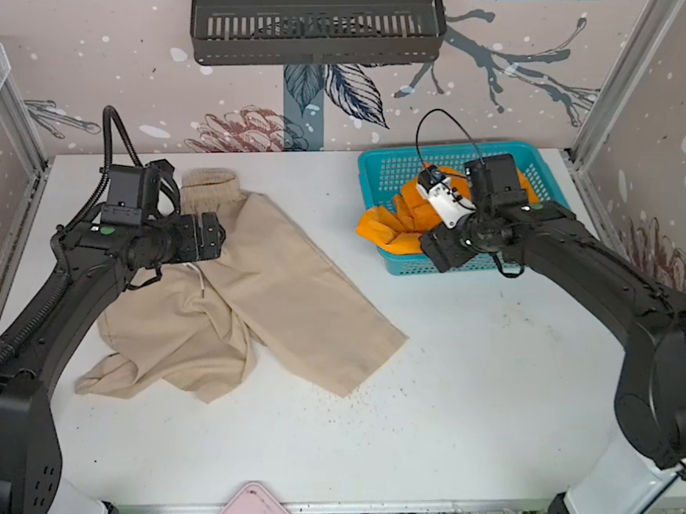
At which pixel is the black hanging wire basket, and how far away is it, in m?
(230, 27), 0.951 m
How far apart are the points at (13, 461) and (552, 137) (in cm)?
116.1
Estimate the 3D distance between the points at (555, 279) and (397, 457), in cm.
39.6
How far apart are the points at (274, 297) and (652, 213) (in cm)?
69.9
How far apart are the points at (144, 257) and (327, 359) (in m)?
0.382
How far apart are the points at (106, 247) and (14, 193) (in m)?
0.700
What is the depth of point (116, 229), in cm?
64.4
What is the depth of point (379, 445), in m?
0.848
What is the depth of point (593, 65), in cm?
109.2
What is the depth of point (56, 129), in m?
1.211
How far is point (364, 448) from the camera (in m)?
0.847
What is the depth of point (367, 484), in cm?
81.4
